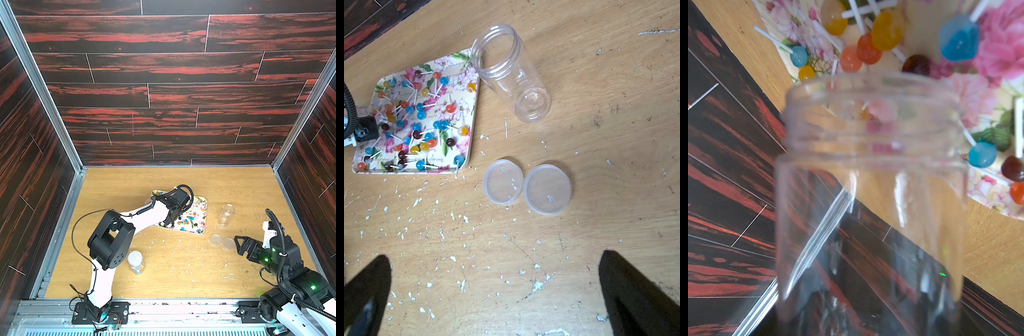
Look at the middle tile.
State the lateral offset of the tray at x=469, y=136 with respect to the gripper tips. [centimetres] A rough figure will do. Format: JSON Positive means right.

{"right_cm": -4}

Approach-axis distance from fingertips to the tray at x=469, y=136, please. [centimetres] A rough figure will do. Format: JSON

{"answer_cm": 23}

